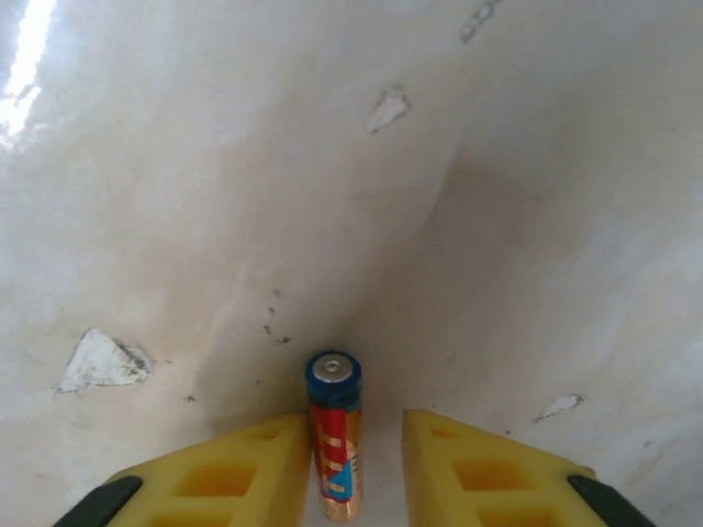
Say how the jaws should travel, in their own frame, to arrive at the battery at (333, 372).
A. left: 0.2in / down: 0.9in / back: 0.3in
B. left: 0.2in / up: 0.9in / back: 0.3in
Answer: B.
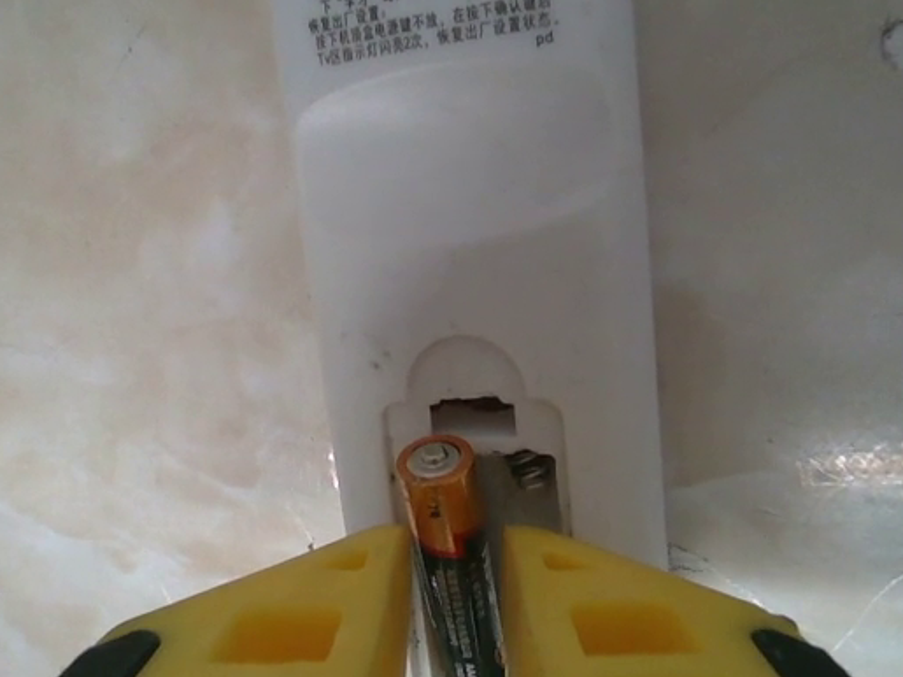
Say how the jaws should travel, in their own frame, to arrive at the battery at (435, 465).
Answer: Left: 0.1in / up: 0.5in / forward: 0.2in.
